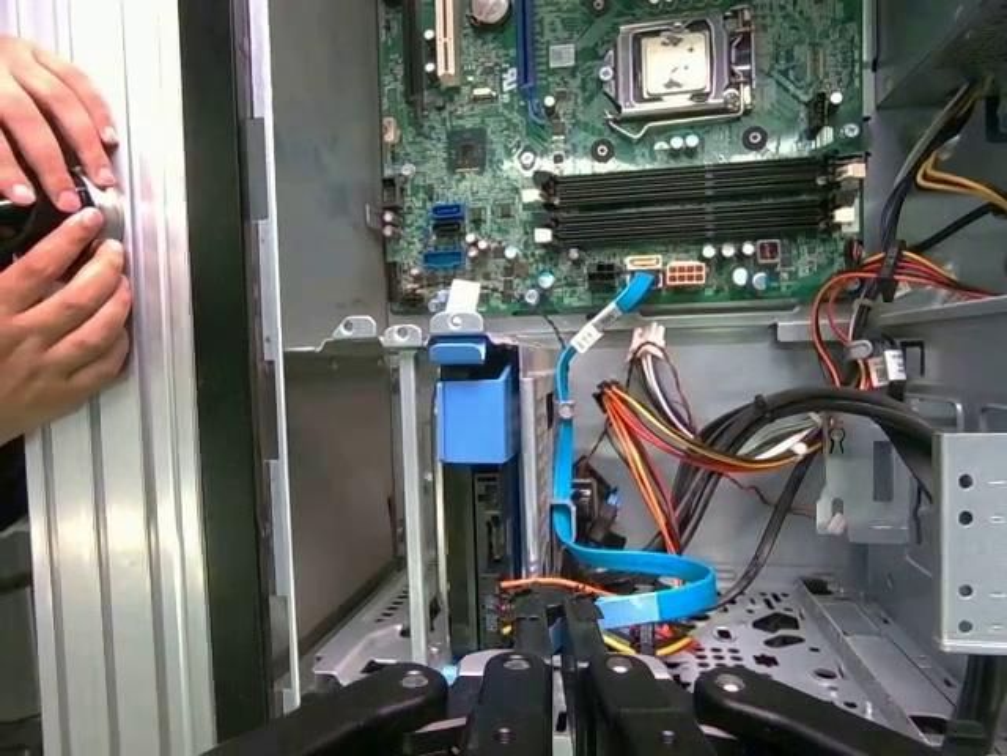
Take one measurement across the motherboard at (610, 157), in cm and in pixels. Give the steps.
True size ≈ 24.3 cm
Opposite edges: (384, 157), (861, 157)
Size in the image = 861 - 384 = 477 px
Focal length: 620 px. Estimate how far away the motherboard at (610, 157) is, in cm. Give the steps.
Distance = focal length × true size / size in the image = 620 × 24.3 / 477 = 31.6 cm
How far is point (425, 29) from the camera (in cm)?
33.7
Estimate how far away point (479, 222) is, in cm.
34.0
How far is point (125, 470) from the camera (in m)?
0.409
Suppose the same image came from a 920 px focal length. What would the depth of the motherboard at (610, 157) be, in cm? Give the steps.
Distance = focal length × true size / size in the image = 920 × 24.3 / 477 = 46.9 cm
